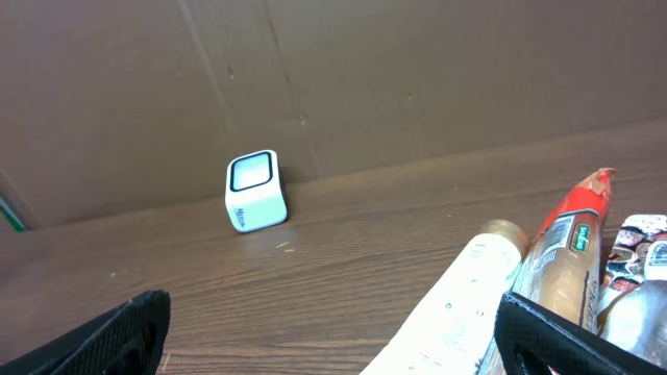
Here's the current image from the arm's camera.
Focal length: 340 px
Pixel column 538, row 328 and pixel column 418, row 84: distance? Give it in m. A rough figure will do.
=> 0.54
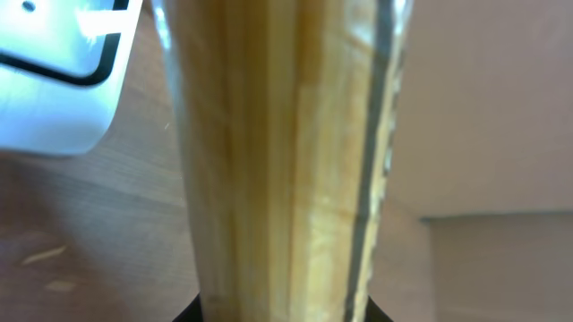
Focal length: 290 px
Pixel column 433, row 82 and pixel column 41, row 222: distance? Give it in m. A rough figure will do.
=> 0.38
